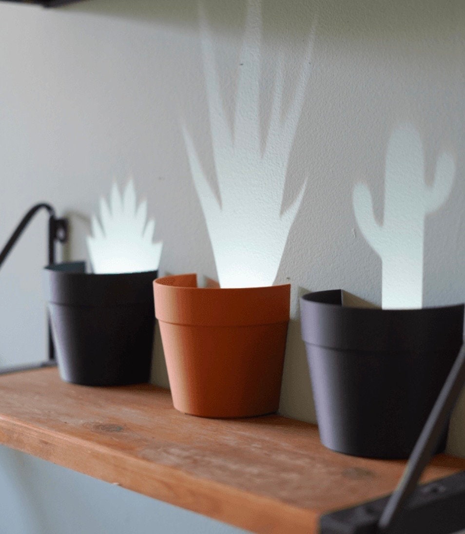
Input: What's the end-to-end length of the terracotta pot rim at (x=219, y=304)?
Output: Roughly 108 mm
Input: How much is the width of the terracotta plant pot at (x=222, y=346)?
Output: Roughly 112 mm
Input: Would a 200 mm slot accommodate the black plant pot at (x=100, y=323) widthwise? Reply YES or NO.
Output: YES
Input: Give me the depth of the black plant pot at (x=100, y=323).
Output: Roughly 1103 mm
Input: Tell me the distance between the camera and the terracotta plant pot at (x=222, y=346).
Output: Roughly 981 mm
